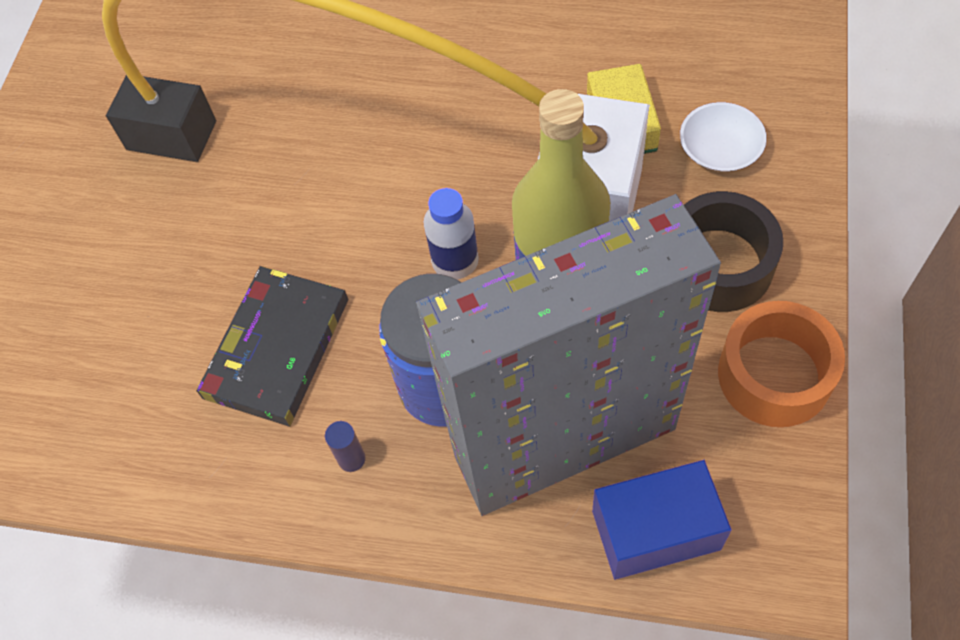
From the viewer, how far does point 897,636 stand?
148.0 cm

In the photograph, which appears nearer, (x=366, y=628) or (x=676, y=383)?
(x=676, y=383)

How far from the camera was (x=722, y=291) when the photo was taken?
922 mm

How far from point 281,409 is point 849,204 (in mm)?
1251

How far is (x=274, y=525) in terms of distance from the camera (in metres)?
0.890

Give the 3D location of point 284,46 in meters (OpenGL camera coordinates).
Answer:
(-0.215, 0.300, -1.142)

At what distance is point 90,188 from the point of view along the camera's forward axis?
3.508 feet

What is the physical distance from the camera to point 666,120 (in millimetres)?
1061

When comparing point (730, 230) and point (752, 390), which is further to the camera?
point (730, 230)

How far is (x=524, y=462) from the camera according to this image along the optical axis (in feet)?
2.664

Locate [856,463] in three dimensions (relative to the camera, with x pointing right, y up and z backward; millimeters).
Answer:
(580, -221, -1602)

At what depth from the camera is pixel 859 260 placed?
1.765 m

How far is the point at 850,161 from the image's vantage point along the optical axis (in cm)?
186.0

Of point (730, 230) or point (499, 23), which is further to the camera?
point (499, 23)

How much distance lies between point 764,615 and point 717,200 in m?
0.368

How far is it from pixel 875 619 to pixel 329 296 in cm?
99.1

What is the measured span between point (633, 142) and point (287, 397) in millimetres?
381
